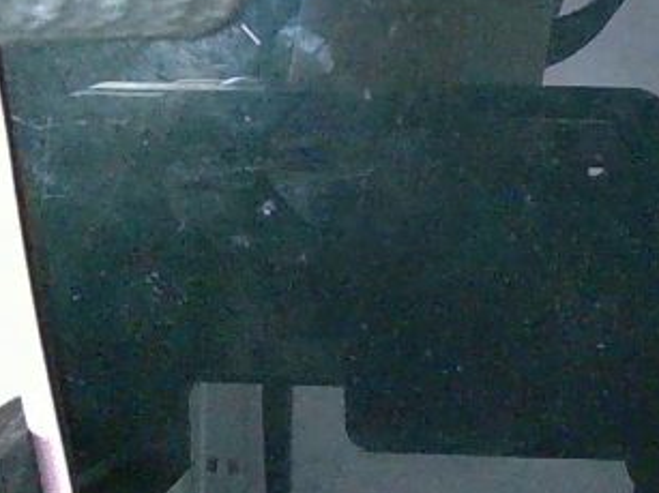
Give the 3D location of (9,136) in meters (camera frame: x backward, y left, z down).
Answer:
(-0.076, 0.029, -0.010)

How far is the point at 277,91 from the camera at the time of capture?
75 millimetres

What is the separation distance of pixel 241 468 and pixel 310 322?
0.70 inches

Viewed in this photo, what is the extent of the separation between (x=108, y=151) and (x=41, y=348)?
0.070 feet

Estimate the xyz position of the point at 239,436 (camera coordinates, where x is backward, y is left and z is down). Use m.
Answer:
(-0.088, 0.009, 0.019)

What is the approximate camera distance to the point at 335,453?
0.292 feet

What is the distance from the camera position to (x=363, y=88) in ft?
0.247

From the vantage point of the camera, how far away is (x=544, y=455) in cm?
8.7

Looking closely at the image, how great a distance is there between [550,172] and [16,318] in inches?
2.09

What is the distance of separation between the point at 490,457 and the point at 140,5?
0.195 feet

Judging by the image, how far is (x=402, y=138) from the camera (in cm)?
7.7

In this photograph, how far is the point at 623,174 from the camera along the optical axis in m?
0.075

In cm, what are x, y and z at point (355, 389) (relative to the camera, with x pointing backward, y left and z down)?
(-8.6, -0.3, 1.4)

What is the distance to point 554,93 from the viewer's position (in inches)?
2.89

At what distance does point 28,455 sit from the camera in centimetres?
8.8

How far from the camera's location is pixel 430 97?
0.247 ft

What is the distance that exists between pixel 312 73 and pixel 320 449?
3.9 cm
